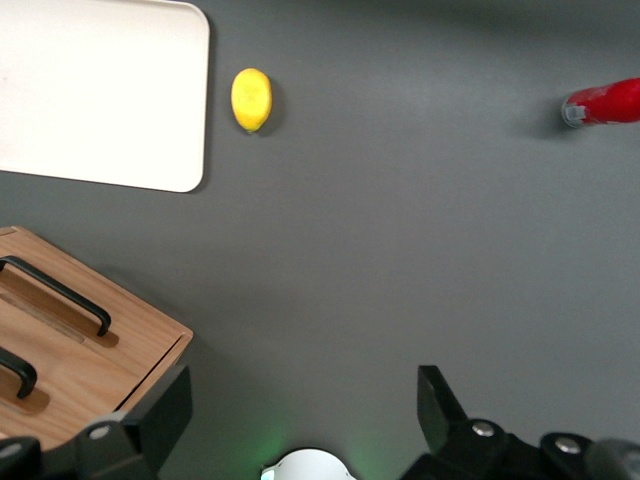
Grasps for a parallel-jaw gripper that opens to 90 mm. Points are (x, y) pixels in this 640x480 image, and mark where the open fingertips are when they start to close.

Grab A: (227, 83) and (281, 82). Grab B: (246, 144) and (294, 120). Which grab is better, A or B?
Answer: A

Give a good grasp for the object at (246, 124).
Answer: [[229, 101], [279, 101]]

